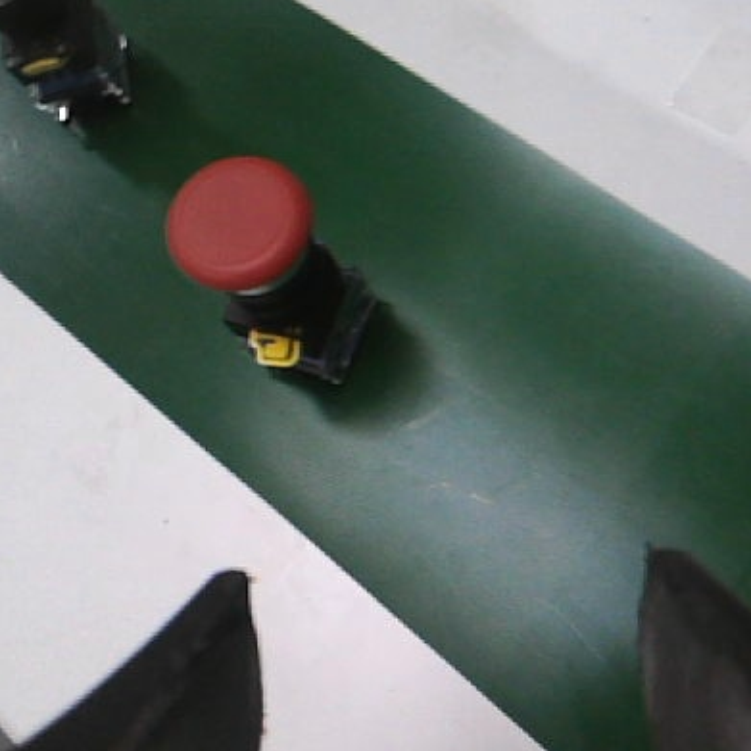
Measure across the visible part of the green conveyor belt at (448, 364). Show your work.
True span ≈ 14.3 cm
Edge pixels: (330, 552), (570, 171)
Apparent span = √((570 − 330)² + (552 − 171)²) = 450 px
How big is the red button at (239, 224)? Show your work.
True span ≈ 3.6 cm
Edge pixels: (168, 224), (310, 224)
Apparent span = 310 − 168 = 142 px
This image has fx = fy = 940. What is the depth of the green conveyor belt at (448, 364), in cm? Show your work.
Distance = focal length × true span / apparent span = 940 × 14.3 / 450 = 29.9 cm
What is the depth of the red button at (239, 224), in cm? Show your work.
Distance = focal length × true span / apparent span = 940 × 3.6 / 142 = 23.8 cm
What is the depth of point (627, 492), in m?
0.27
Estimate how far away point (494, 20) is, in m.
0.41
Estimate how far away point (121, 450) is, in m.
0.38
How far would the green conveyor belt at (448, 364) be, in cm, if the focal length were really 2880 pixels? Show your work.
Distance = focal length × true span / apparent span = 2880 × 14.3 / 450 = 91.5 cm
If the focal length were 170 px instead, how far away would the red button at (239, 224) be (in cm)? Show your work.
Distance = focal length × true span / apparent span = 170 × 3.6 / 142 = 4.3 cm
